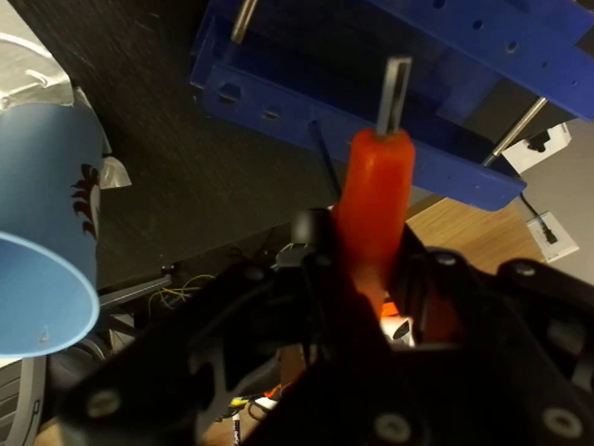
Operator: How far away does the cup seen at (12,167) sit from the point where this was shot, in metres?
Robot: 0.19 metres or so.
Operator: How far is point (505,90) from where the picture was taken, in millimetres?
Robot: It's 303 millimetres away.
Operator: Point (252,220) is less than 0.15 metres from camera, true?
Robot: No
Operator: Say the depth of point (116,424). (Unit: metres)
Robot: Somewhere near 0.07 metres.
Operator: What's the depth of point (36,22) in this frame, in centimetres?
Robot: Looks like 24 centimetres.
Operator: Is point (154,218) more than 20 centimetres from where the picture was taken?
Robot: Yes
